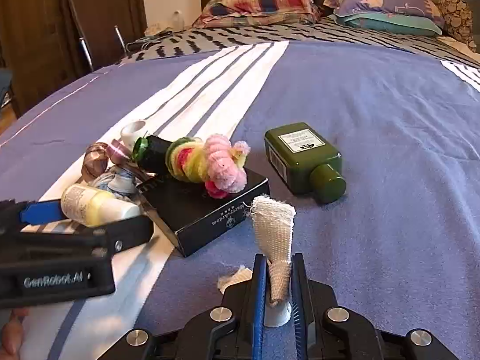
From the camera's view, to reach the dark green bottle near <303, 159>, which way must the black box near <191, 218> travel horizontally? right
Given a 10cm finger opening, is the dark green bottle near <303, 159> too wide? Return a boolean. false
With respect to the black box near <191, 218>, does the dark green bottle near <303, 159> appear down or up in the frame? up
